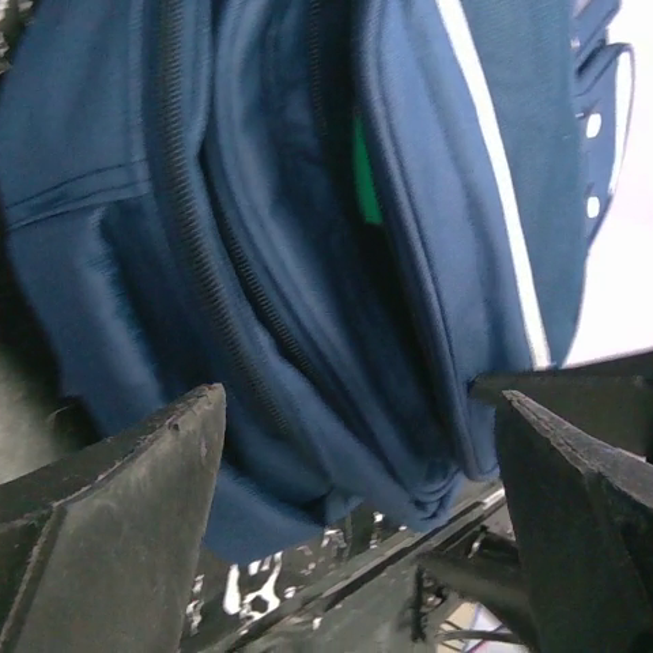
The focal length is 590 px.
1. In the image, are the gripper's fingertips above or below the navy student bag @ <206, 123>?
Below.
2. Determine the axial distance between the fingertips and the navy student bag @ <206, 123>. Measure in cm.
6.4 cm.
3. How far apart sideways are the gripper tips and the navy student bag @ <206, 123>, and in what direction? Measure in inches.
Left by 1.6 in.
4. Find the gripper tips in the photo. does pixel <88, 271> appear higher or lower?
Higher.
